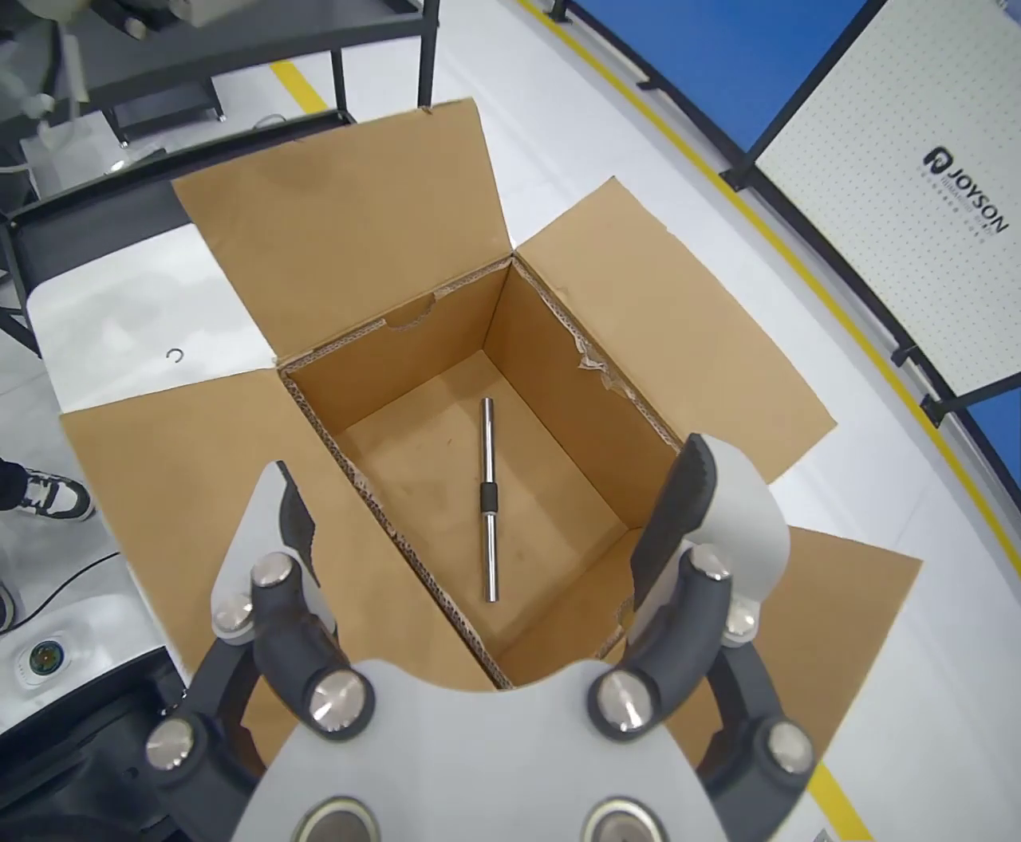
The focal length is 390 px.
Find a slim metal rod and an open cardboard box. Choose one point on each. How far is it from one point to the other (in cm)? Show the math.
Slim metal rod: at (488, 551), depth ≈ 39.9 cm
Open cardboard box: at (550, 375), depth ≈ 40.8 cm
Gap in the image plane ≈ 19.3 cm
Depth gap = 40.8 − 39.9 = 0.9 cm
Straight-line distance = √(gap in the image plane² + depth gap²) = √(19.3² + 0.9²) = 19.3 cm
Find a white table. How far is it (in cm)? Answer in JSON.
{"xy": [120, 319], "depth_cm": 42.1}
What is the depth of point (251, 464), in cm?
21.5
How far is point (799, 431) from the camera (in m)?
0.321
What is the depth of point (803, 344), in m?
1.561
